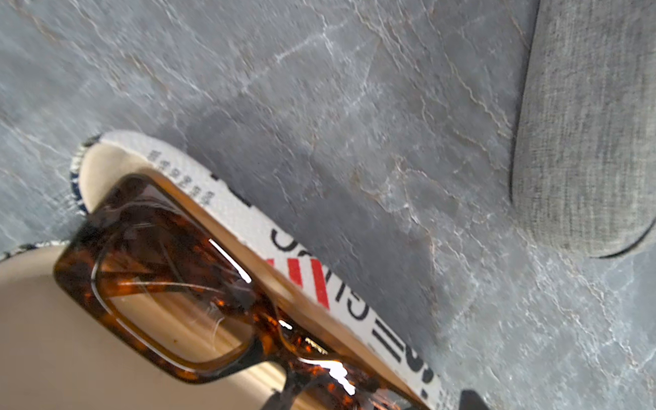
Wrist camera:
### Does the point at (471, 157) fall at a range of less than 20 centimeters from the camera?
Yep.

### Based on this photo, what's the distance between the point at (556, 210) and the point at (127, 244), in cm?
Around 15.3 centimeters, point to point.

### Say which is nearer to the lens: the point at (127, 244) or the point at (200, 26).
That's the point at (127, 244).

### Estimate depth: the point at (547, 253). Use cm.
I'd estimate 16.6 centimeters.

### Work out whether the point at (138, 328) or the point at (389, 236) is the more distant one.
The point at (389, 236) is deeper.

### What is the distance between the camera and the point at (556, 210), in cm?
Roughly 12.5 centimeters from the viewpoint.

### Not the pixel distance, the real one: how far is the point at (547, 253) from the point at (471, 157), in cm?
6.7 centimeters or so.

